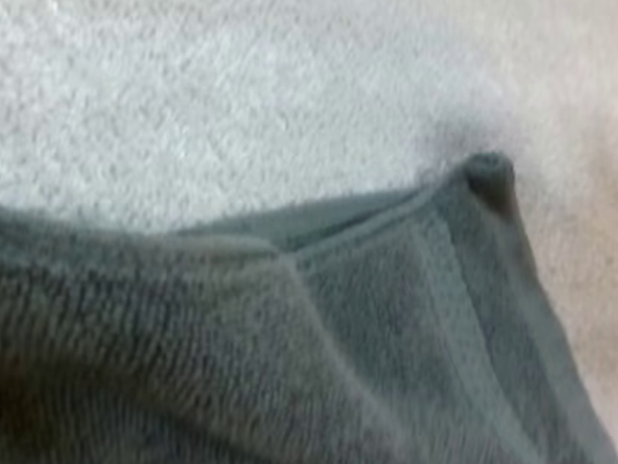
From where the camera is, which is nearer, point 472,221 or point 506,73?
point 472,221

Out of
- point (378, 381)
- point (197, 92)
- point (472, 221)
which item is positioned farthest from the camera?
point (472, 221)

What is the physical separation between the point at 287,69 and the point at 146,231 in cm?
7.5

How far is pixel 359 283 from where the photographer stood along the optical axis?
25.2 cm

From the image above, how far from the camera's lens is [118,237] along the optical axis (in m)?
0.188

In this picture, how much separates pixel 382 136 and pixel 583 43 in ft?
0.628

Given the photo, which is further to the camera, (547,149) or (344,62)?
(547,149)

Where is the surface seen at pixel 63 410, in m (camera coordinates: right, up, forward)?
(-0.048, -0.035, 0.172)

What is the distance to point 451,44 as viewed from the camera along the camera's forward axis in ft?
1.068

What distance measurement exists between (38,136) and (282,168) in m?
0.075

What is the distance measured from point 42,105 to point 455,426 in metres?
0.159

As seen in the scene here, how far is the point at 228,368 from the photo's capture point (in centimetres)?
20.0

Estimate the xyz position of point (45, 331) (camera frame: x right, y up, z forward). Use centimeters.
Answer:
(-5.0, -1.9, 16.8)

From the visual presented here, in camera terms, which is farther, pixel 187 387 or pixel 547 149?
pixel 547 149

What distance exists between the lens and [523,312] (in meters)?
0.327

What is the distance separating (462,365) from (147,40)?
145 mm

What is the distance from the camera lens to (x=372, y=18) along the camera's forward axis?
287 mm

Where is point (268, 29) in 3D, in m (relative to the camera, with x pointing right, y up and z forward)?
(-0.011, 0.055, 0.246)

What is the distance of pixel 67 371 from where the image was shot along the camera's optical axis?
0.171 m

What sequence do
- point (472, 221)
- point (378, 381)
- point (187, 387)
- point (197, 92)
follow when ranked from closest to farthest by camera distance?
point (187, 387) → point (197, 92) → point (378, 381) → point (472, 221)

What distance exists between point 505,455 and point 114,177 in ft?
0.551

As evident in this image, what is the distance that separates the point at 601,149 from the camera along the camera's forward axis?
42.1cm

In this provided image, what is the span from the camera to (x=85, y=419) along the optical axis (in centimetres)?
17.5
